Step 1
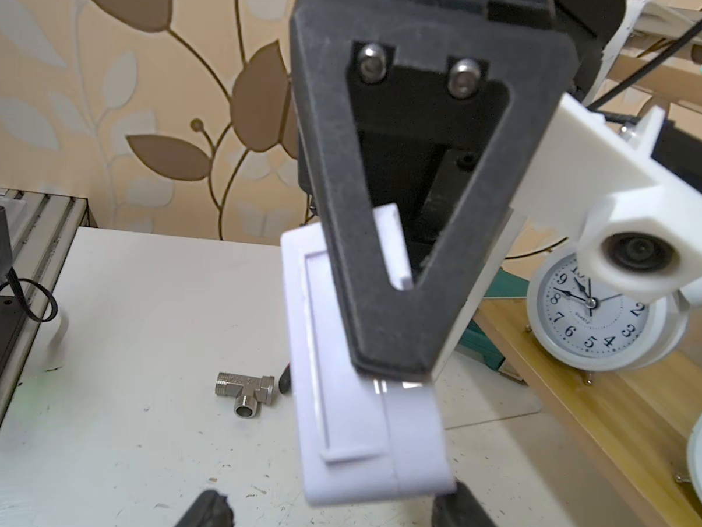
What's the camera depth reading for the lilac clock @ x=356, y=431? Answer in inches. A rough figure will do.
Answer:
3
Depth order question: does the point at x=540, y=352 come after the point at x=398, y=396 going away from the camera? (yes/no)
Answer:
Yes
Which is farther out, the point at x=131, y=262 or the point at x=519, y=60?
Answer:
point at x=131, y=262
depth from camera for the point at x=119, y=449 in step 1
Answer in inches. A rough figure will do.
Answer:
11
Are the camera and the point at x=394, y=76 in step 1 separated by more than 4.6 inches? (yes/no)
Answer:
No
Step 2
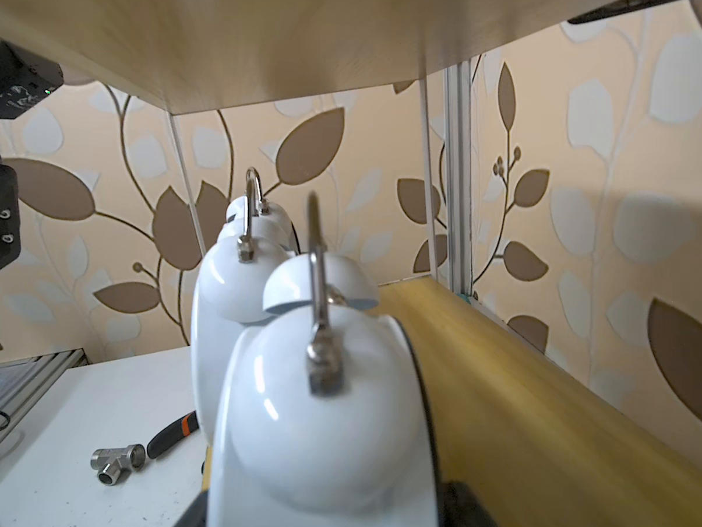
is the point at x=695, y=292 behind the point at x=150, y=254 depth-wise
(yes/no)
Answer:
No
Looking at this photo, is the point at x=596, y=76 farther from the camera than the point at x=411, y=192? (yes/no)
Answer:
No
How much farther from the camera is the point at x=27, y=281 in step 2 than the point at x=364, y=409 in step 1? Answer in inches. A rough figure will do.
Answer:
23
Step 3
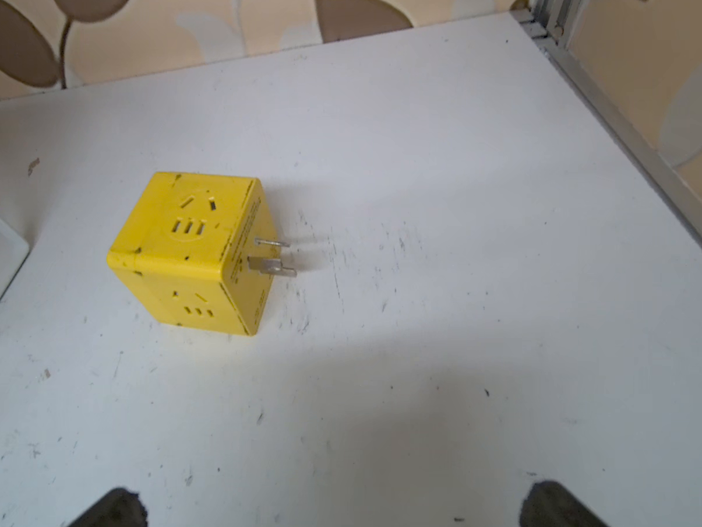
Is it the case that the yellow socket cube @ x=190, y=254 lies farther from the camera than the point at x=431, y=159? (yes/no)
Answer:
No
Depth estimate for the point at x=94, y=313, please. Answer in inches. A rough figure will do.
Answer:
9
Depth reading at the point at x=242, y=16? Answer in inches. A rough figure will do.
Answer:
15
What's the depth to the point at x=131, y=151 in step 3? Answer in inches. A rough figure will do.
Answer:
13
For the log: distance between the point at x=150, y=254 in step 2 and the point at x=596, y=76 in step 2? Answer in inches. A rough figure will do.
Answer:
26
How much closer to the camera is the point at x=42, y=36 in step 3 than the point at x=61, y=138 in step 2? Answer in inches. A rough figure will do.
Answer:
9
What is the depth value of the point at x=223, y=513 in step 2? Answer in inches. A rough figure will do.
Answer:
3
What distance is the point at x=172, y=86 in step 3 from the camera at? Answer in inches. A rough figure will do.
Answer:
15
